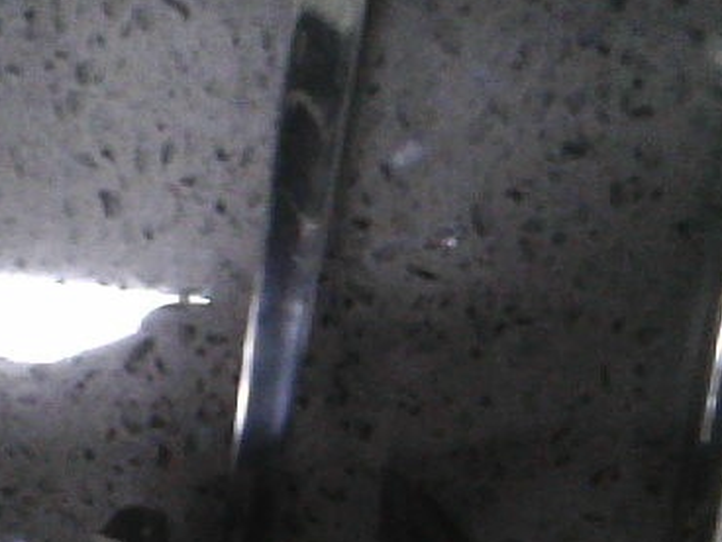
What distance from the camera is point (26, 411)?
12.1cm

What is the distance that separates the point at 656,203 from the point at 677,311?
0.014m

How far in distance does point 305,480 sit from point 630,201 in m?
0.053

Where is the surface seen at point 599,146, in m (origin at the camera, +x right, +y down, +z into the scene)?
(0.028, -0.015, 0.119)

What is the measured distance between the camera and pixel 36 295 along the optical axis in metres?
0.119

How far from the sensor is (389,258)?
0.120 metres

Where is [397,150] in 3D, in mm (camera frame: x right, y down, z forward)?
(4, -15, 118)

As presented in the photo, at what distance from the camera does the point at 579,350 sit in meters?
0.123

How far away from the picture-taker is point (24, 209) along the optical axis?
4.61 inches

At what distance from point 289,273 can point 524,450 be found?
1.47 inches

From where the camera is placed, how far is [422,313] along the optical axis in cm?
12.2

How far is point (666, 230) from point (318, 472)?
0.170 feet

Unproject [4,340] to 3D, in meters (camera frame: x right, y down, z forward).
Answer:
(-0.045, 0.009, 0.120)

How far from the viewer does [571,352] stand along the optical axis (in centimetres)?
12.3

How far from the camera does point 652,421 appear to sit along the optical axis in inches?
4.92

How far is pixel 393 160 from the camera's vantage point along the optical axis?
0.389ft

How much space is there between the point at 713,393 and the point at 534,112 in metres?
0.041
